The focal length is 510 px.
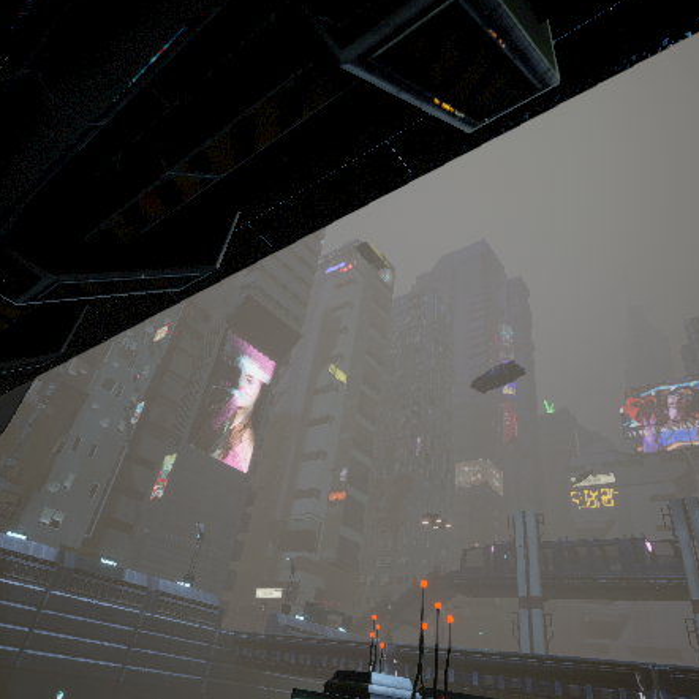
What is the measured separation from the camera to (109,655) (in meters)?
29.4

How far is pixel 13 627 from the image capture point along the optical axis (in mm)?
26264

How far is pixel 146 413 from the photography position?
2004 inches

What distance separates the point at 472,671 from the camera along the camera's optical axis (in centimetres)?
2572

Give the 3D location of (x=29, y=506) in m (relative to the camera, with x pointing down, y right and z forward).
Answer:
(12.10, -24.66, 39.24)

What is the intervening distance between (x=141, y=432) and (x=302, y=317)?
78.5 feet

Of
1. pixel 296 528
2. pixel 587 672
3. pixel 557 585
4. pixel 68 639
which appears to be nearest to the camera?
pixel 587 672

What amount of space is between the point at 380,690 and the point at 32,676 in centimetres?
2956

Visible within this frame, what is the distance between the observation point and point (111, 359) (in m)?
47.5

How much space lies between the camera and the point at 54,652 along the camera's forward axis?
27400 mm

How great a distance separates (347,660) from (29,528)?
26.3m

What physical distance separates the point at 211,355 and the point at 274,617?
88.9 ft

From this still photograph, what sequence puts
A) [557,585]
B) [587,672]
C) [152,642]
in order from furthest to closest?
[557,585], [152,642], [587,672]

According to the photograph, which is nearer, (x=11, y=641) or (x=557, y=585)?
(x=11, y=641)

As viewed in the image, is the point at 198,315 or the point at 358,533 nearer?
the point at 198,315

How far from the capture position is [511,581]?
50320mm

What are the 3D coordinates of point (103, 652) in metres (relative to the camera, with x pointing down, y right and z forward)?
(17.31, -14.07, 29.21)

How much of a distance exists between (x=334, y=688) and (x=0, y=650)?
27629 mm

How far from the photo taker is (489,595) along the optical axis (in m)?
54.3

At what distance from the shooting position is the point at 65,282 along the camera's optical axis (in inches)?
60.9

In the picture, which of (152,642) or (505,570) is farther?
(505,570)

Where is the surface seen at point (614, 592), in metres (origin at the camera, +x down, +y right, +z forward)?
(21.82, 23.83, 45.60)

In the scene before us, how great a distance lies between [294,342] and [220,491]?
20.1 m
